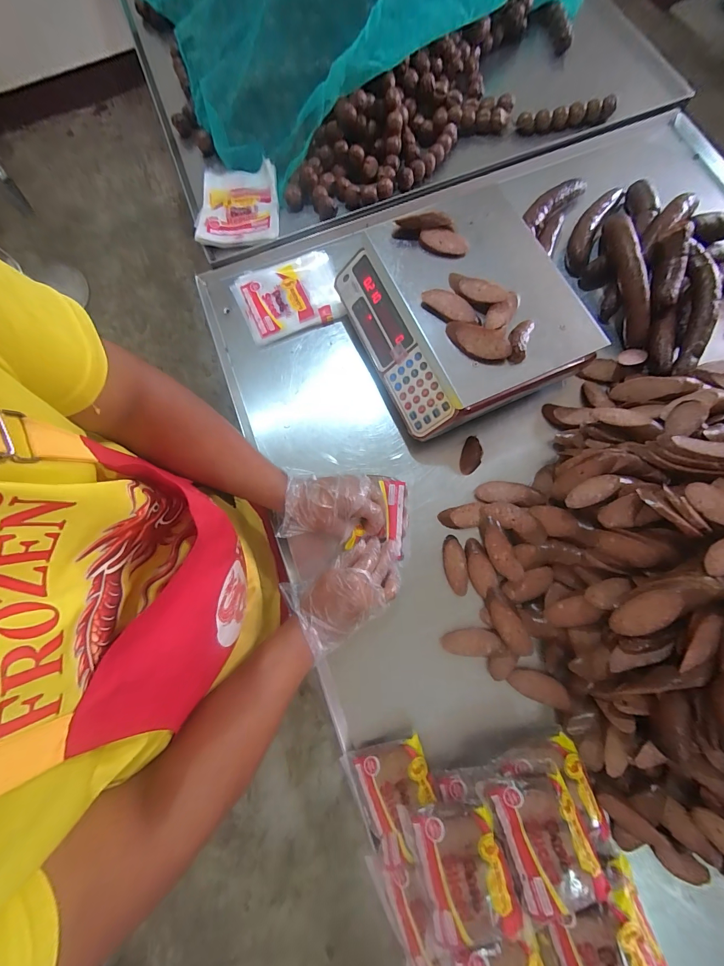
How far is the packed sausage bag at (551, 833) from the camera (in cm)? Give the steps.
Edge pixels: (506, 772), (564, 921)
Real size ≈ 18.9 cm
Apparent size = √((564 − 506)² + (921 − 772)²) = 160 px
Focal length ≈ 360 px
Depth = focal length × real size ÷ apparent size = 360 × 18.9 ÷ 160 = 42.5 cm
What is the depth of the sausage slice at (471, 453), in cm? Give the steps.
Edge pixels: (475, 436), (466, 475)
Real size ≈ 7.0 cm
Apparent size = √((475 − 466)² + (475 − 436)²) = 40 px
Depth = focal length × real size ÷ apparent size = 360 × 7.0 ÷ 40 = 63.0 cm
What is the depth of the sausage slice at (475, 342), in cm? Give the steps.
Edge pixels: (447, 335), (511, 346)
Real size ≈ 9.6 cm
Apparent size = √((511 − 447)² + (346 − 335)²) = 65 px
Depth = focal length × real size ÷ apparent size = 360 × 9.6 ÷ 65 = 53.2 cm
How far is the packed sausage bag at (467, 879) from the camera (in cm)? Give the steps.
Edge pixels: (443, 805), (485, 946)
Real size ≈ 17.3 cm
Apparent size = √((485 − 443)² + (946 − 805)²) = 147 px
Depth = focal length × real size ÷ apparent size = 360 × 17.3 ÷ 147 = 42.4 cm
